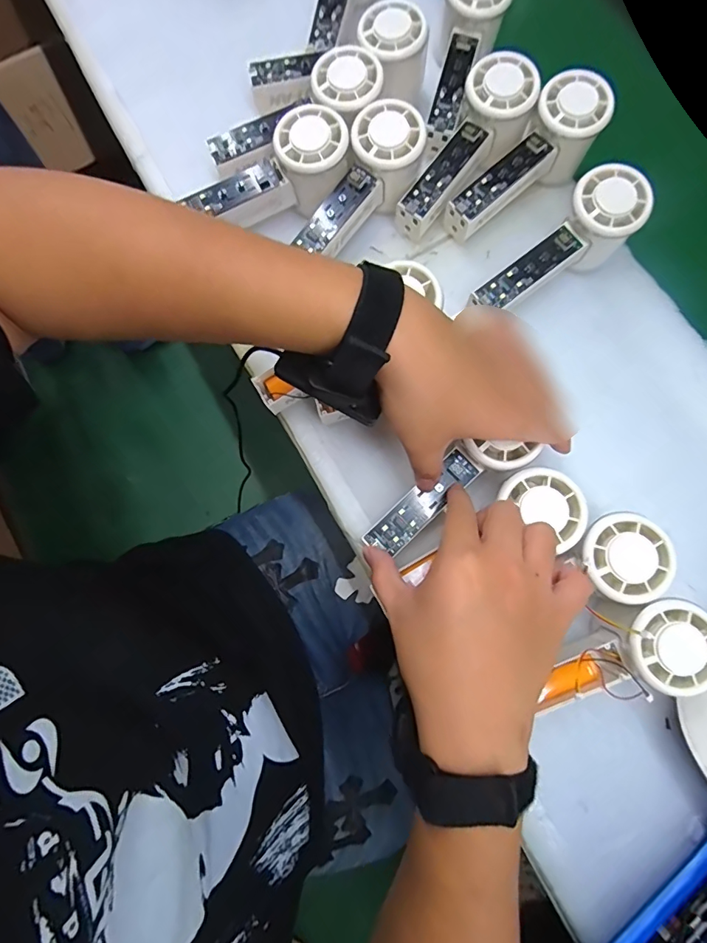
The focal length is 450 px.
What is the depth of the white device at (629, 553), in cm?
29.6
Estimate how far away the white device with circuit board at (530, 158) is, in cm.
38.0
